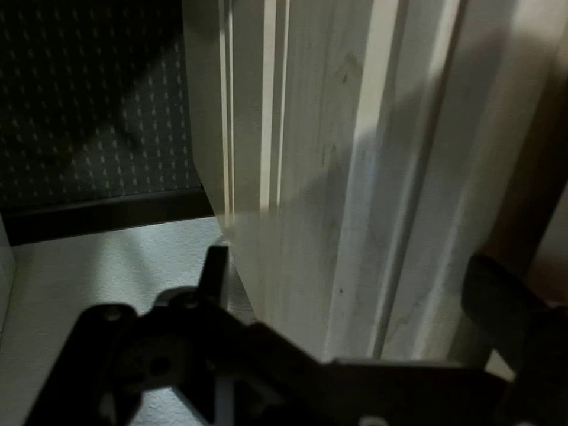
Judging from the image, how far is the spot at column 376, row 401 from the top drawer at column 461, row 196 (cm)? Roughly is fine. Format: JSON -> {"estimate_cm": 9}
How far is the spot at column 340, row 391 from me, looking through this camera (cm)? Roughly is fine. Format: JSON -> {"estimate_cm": 8}
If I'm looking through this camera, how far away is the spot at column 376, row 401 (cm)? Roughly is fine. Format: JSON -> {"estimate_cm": 8}
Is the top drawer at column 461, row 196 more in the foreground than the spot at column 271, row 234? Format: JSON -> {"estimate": true}
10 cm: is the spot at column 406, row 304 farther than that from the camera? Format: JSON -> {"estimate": true}
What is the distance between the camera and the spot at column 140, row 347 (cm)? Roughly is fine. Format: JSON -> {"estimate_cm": 11}
